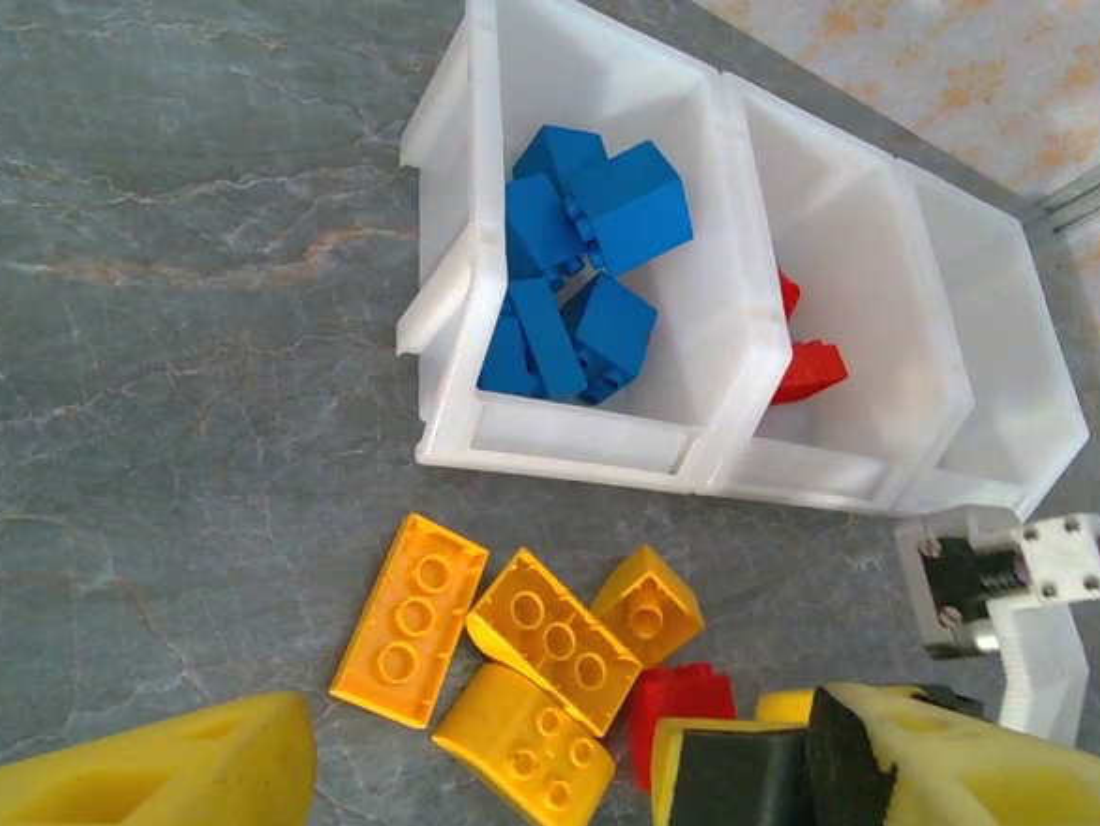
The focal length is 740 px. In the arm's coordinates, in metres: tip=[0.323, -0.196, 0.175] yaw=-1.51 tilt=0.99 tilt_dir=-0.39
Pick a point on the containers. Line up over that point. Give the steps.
Containers: pixel (577, 451)
Spot straight below the gripper: (269, 748)
Offset right in the picture ≈ 0.086 m
Offset up in the picture ≈ 0.100 m
Picture right, in the arm's axes = (cos(yaw), sin(yaw)) = (cos(-1.51), sin(-1.51)) = (0.061, -0.998)
Picture up, in the arm's axes = (-sin(yaw), cos(yaw)) = (0.998, 0.061)
Move = offset right × picture right + offset up × picture up = 0.086 × (0.061, -0.998) + 0.100 × (0.998, 0.061) = (0.105, -0.080) m
New position = tip + move = (0.323, -0.196) + (0.105, -0.080) = (0.428, -0.276) m
Distance to move = √(0.105² + (-0.080)²) = 0.132 m
Lined up to begin with (within 0.02 m)? 0.132 ≥ 0.02, so no
